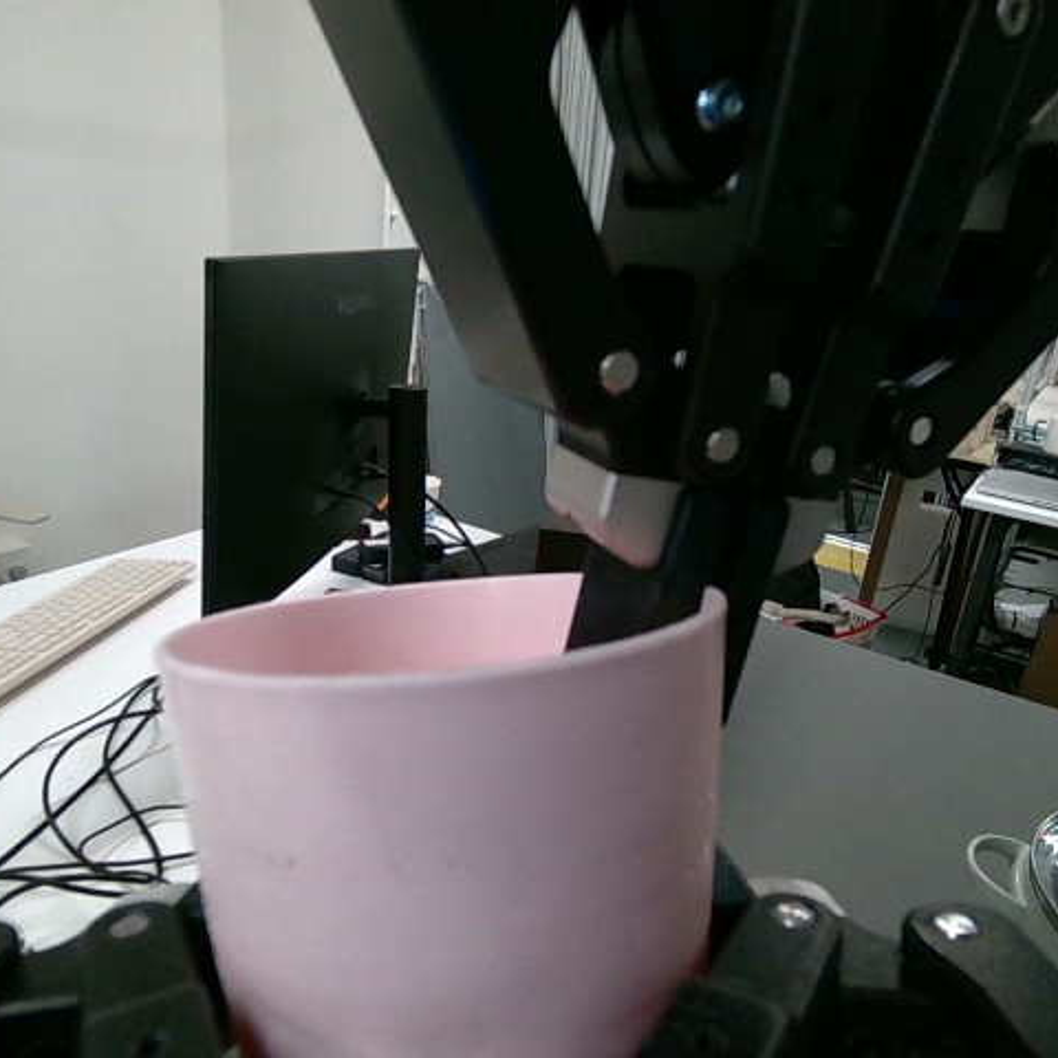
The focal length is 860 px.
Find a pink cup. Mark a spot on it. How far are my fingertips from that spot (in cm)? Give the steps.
Where the fingertips would meet: at (489, 860), depth ≈ 16.4 cm
Pink cup: at (455, 816), depth ≈ 7.9 cm
Forward = object depth − fingertip depth = 7.9 − 16.4 = -8.5 cm
Right of the fingertips ≈ 0.2 cm
Down from the fingertips ≈ -3.6 cm
Straight-line distance = √(forward² + right² + down²) = √((-8.5)² + 0.2² + (-3.6)²) = 9.2 cm
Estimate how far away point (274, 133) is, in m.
2.308
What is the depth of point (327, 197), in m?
2.255
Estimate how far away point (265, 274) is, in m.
0.707
